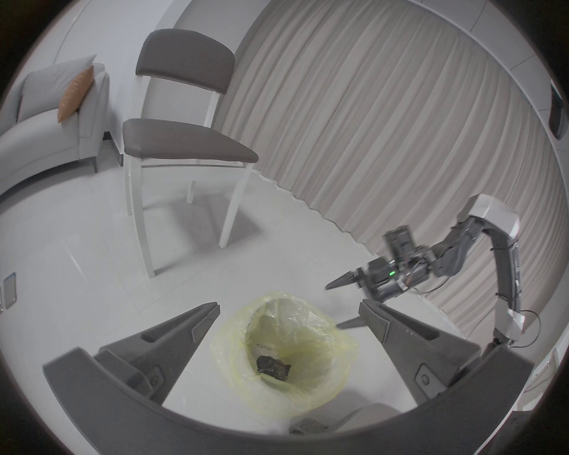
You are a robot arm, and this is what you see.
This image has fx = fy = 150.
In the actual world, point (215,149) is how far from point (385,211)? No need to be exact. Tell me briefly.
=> Close to 136 cm.
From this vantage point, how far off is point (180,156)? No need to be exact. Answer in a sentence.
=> I'd estimate 26 cm.
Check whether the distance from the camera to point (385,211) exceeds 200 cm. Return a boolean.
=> false
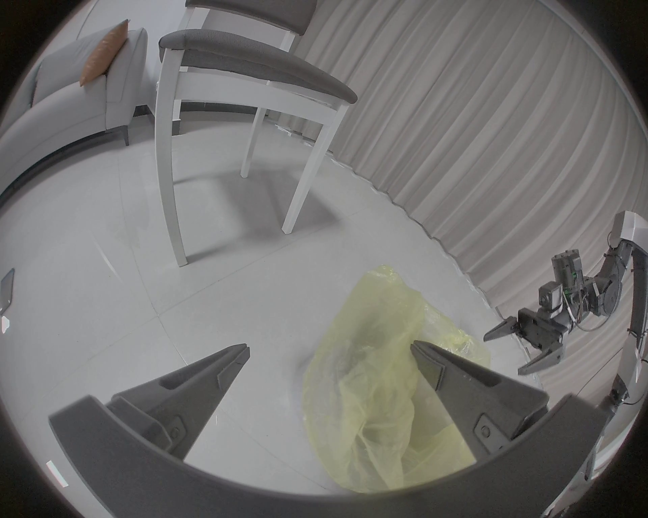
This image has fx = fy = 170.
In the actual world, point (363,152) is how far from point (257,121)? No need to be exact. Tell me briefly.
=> Close to 99 cm.
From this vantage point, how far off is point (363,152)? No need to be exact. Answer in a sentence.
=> I'd estimate 126 cm.
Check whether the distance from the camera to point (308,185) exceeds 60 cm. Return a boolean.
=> false
